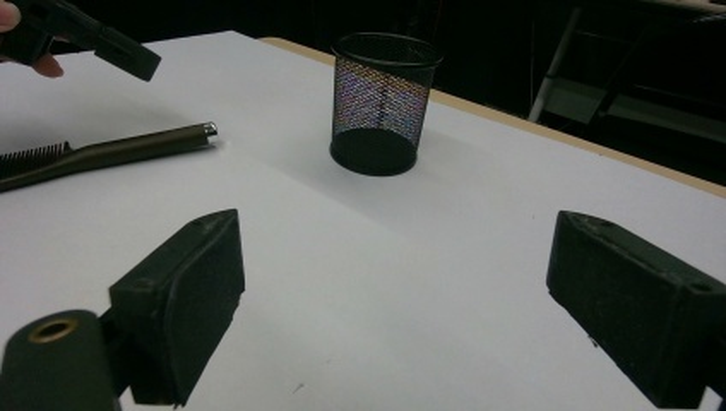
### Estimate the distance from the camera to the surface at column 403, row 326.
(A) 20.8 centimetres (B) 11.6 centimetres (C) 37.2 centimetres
A

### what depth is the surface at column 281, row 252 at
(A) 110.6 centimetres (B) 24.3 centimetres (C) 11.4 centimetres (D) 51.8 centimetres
B

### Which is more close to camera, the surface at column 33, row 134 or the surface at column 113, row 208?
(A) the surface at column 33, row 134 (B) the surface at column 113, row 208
B

